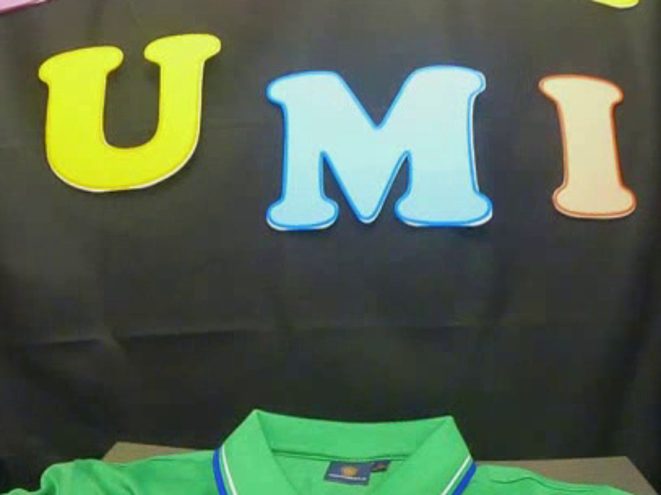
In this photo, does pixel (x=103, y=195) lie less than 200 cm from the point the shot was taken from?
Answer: Yes
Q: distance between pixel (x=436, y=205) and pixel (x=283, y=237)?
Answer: About 24.7 cm
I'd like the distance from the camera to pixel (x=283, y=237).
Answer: About 85.1 cm
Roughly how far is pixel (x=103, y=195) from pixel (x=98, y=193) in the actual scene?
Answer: About 1.0 cm
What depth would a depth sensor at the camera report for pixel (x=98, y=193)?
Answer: About 84.2 cm
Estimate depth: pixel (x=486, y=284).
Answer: About 82.7 cm
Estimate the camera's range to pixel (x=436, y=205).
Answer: About 83.1 cm
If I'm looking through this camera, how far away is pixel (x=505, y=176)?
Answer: About 82.2 cm
